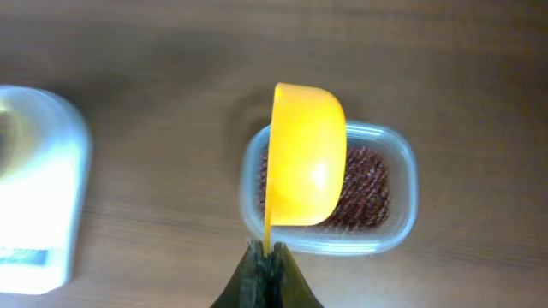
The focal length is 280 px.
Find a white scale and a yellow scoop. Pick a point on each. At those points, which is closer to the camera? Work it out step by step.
White scale: at (44, 136), depth ≈ 30.3 cm
Yellow scoop: at (306, 148), depth ≈ 10.4 cm
Depths: 10.4 < 30.3
Closer: yellow scoop
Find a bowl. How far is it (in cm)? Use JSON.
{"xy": [372, 136], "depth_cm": 27.3}
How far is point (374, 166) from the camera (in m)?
0.296
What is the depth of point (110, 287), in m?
0.310
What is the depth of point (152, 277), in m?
0.313
